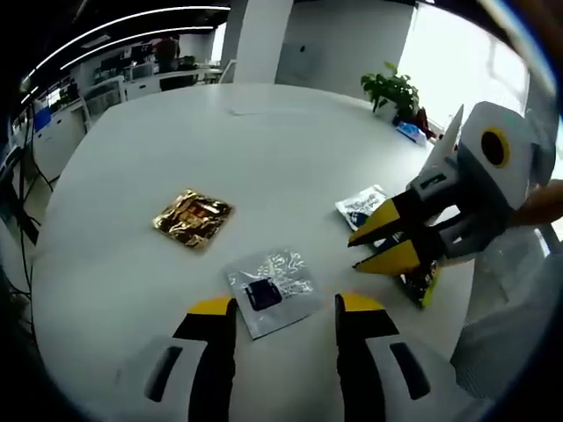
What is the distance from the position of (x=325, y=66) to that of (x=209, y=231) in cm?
314.9

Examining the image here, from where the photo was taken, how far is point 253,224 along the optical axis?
0.18 meters

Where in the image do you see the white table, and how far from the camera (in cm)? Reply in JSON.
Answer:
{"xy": [264, 141], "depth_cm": 31.0}

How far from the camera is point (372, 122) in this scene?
0.67m

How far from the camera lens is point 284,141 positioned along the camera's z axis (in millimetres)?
321

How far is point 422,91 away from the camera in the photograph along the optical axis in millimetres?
1447

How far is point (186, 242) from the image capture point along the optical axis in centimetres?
14.7

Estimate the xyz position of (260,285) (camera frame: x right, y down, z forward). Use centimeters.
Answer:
(-1.9, 5.8, 13.6)

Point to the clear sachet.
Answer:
(269, 290)

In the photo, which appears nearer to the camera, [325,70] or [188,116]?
[188,116]

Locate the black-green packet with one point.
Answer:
(420,277)

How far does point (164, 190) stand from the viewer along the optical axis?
7.30 inches

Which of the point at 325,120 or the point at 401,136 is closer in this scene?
the point at 325,120

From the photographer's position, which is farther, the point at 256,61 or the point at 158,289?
the point at 256,61

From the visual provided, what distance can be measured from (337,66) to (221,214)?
3026 millimetres

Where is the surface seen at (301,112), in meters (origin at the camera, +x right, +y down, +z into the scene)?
(0.049, -0.299, 0.508)

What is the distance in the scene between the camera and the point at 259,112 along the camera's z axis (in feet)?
1.41

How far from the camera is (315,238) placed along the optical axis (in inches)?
7.04

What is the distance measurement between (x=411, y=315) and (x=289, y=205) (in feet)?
0.58

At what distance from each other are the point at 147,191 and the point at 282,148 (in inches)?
8.60
